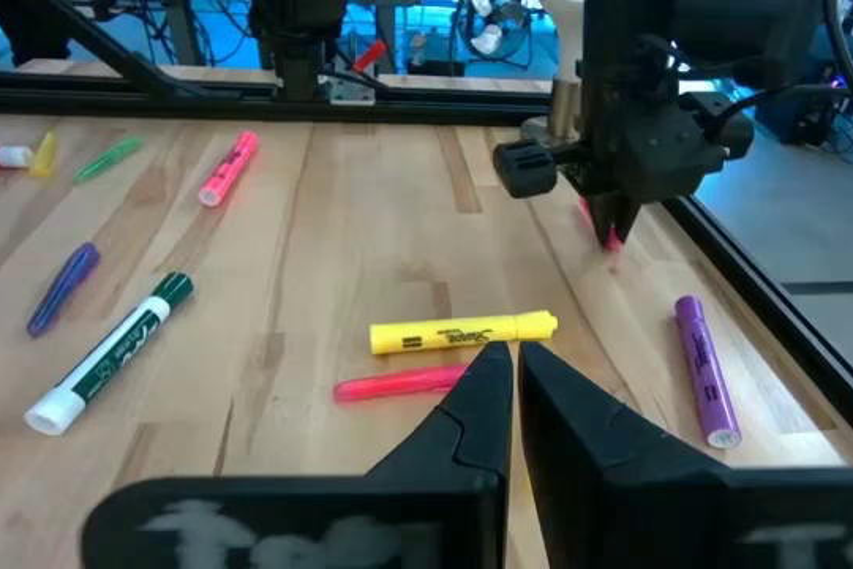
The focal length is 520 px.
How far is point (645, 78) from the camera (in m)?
0.326
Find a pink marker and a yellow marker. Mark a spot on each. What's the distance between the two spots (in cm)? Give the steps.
Pink marker: pixel (215, 188), depth ≈ 43.1 cm
Yellow marker: pixel (433, 334), depth ≈ 31.7 cm
Difference in the image plane ≈ 22.2 cm
Depth difference = 43.1 − 31.7 = 11.4 cm
Total distance = √(difference in the image plane² + depth difference²) = √(22.2² + 11.4²) = 25.0 cm
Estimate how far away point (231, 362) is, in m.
0.302
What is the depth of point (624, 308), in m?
0.376
